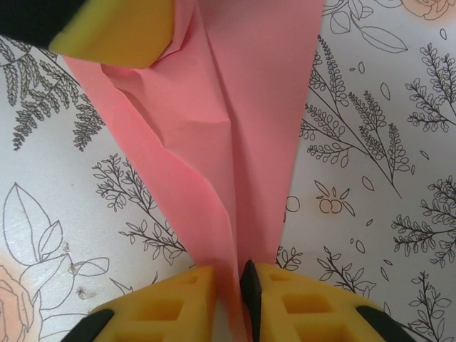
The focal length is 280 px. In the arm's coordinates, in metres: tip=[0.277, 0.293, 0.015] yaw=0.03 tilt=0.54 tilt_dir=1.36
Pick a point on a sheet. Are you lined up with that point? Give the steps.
Sheet: at (369, 214)
Where the gripper would land: (233, 276)
Error right in the image: about 0.053 m
Error up in the image: about 0.019 m
Image right, in the arm's axes = (cos(yaw), sin(yaw)) = (cos(0.03), sin(0.03)) = (1.000, 0.030)
Image up, in the arm's axes = (-sin(yaw), cos(yaw)) = (-0.030, 1.000)
Move = error right * image right + error up * image up = 0.053 * (1.000, 0.030) + 0.019 * (-0.030, 1.000) = (0.052, 0.021) m
Goal = tip + move = (0.277, 0.293) + (0.052, 0.021) = (0.329, 0.314) m
Length of the move = sqrt(0.052^2 + 0.021^2) = 0.056 m
Lined up (within 0.02 m)? 0.056 >= 0.02, so no
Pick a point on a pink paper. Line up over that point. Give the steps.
Pink paper: at (204, 121)
Where the gripper would land: (233, 276)
Error right in the image: about -0.008 m
Error up in the image: about 0.052 m
Image right, in the arm's axes = (cos(yaw), sin(yaw)) = (cos(0.03), sin(0.03)) = (1.000, 0.030)
Image up, in the arm's axes = (-sin(yaw), cos(yaw)) = (-0.030, 1.000)
Move = error right * image right + error up * image up = -0.008 * (1.000, 0.030) + 0.052 * (-0.030, 1.000) = (-0.010, 0.052) m
Goal = tip + move = (0.277, 0.293) + (-0.010, 0.052) = (0.267, 0.345) m
Length of the move = sqrt((-0.010)^2 + 0.052^2) = 0.053 m
Already lined up (within 0.02 m)? 0.053 >= 0.02, so no
